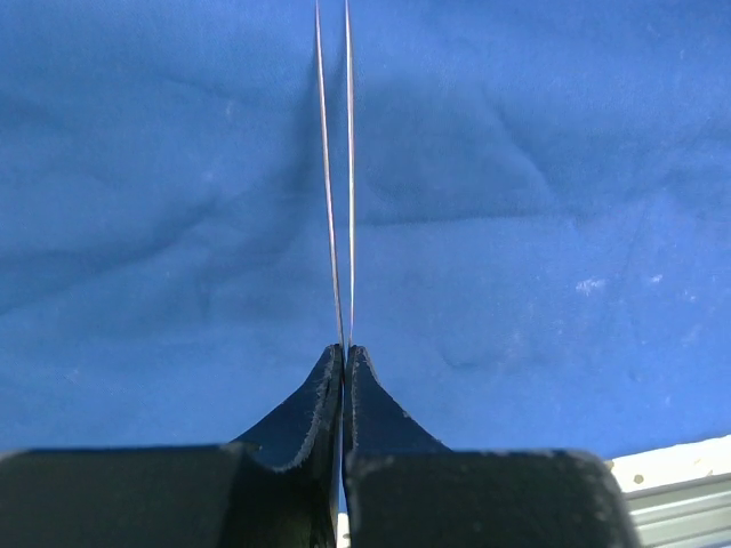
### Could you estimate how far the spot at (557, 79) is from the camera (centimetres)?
Approximately 16.9cm

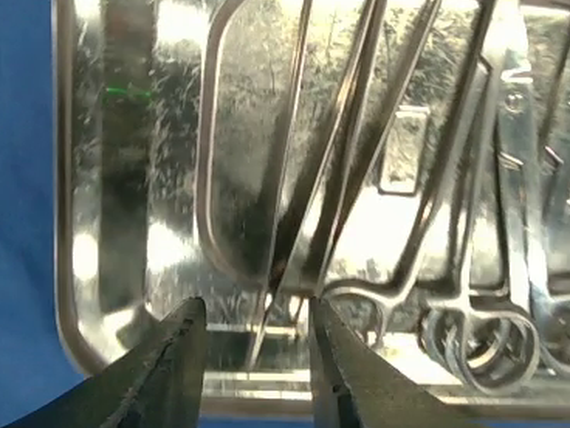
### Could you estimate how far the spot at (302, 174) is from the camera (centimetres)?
Approximately 17.1cm

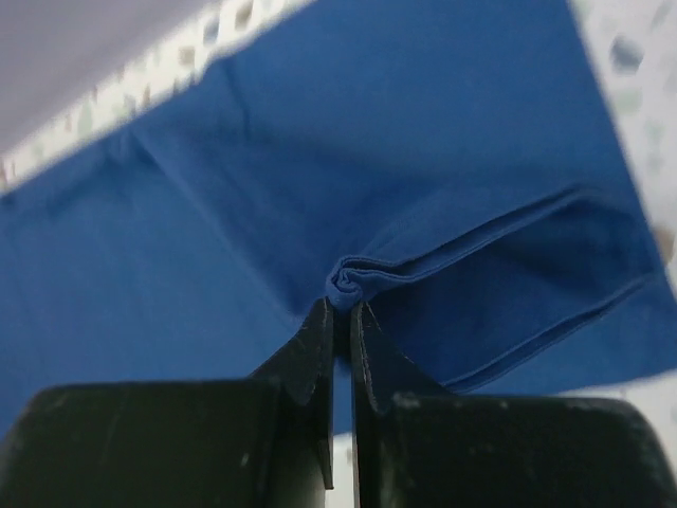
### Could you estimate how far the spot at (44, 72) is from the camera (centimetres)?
Approximately 35.9cm

